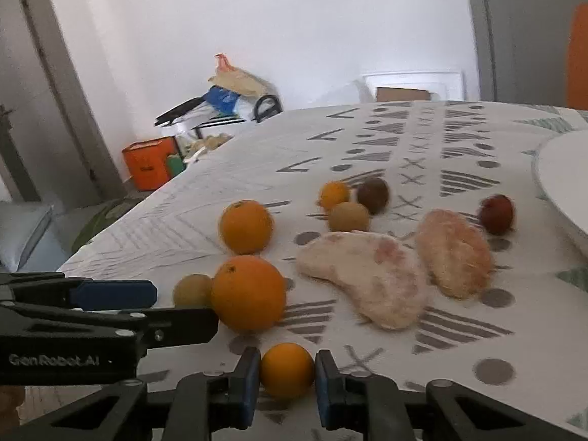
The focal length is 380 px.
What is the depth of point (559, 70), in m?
1.098
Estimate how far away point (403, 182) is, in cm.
28.6
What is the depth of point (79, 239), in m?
2.187
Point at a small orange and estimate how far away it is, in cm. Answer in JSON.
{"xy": [287, 369], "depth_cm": 12.6}
